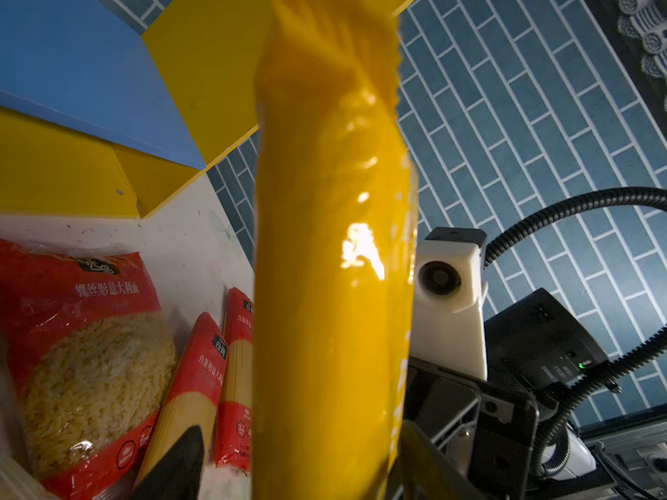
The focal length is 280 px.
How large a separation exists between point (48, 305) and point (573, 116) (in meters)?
0.86

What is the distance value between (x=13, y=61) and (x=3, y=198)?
0.14 meters

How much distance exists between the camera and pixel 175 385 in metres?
0.29

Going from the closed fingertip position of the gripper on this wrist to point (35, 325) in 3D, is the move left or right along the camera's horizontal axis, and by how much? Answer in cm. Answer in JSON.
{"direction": "left", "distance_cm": 23.2}

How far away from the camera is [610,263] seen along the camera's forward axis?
0.63 metres

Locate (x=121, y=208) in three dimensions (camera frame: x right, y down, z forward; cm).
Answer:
(-31.0, -5.6, 37.8)

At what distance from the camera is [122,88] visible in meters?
0.29

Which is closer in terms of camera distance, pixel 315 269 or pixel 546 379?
pixel 315 269

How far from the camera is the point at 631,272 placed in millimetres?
624

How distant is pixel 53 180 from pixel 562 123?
0.86m

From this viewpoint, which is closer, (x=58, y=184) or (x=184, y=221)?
(x=58, y=184)

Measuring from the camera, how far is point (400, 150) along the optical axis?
6.4 centimetres

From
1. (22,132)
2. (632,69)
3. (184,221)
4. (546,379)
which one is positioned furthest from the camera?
(632,69)

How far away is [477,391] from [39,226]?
42.7 centimetres

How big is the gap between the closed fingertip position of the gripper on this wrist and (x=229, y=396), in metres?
0.36

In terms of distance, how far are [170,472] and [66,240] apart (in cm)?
36.4

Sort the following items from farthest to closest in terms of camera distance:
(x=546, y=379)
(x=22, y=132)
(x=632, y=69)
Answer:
(x=632, y=69)
(x=22, y=132)
(x=546, y=379)

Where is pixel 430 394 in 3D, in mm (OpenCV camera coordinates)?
(47, 67, 140)

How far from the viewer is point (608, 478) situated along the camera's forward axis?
0.33 meters

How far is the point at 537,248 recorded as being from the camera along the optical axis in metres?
0.65

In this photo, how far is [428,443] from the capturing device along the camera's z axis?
8.1 centimetres

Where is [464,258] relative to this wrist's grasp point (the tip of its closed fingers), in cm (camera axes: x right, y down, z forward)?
(7.0, -5.4, 4.5)

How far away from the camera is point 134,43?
1.200ft

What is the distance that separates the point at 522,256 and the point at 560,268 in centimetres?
7.0

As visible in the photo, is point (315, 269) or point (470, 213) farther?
point (470, 213)

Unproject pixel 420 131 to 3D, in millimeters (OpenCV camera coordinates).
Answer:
(187, -244, 685)

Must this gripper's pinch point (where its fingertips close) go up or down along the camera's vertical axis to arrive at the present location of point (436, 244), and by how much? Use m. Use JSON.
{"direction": "up", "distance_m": 0.060}
